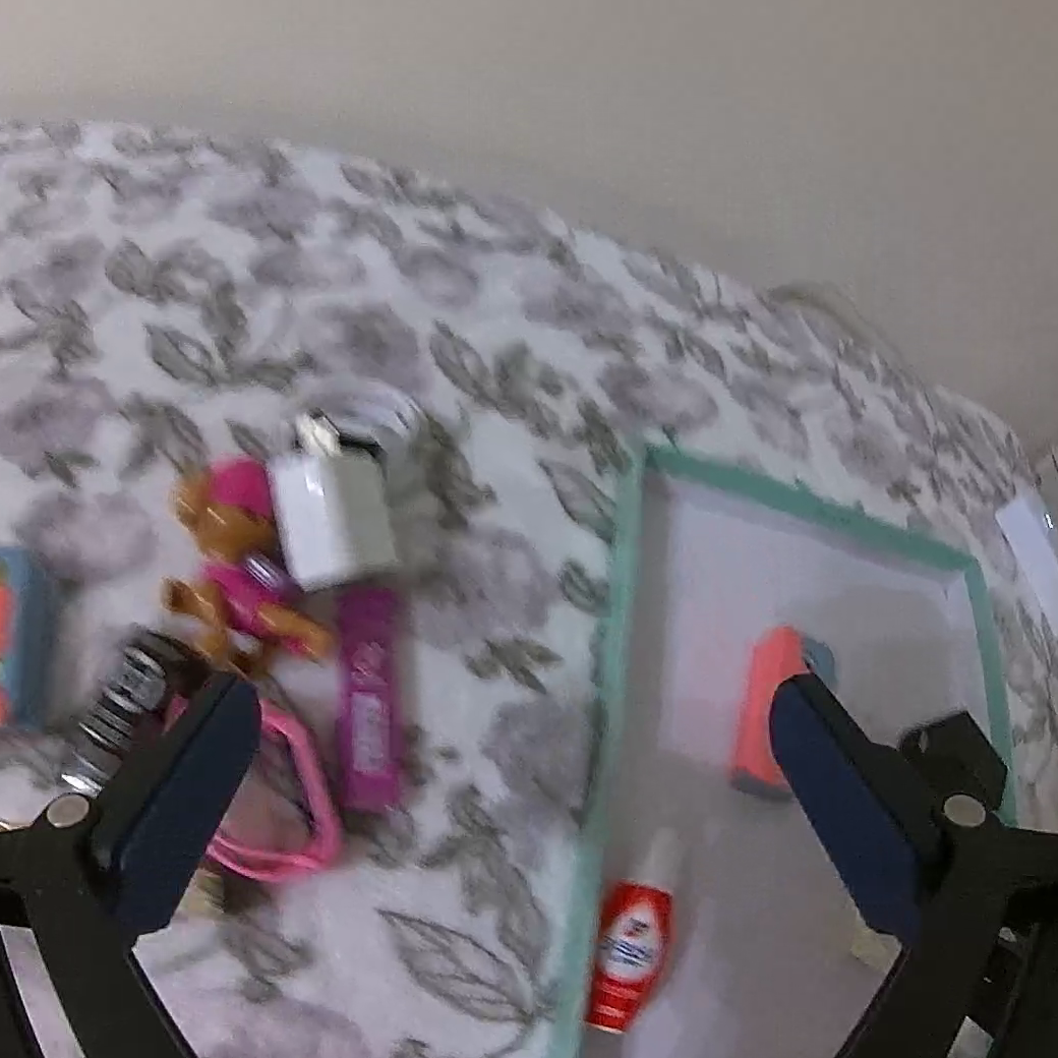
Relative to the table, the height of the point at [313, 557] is 3 cm.
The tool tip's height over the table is 10 cm.
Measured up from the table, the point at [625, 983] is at 2 cm.
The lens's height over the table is 22 cm.
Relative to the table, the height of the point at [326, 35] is 8 cm.
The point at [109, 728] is 3 cm above the table.
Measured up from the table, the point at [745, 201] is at 5 cm.
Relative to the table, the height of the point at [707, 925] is 0 cm.
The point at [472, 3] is 13 cm above the table.
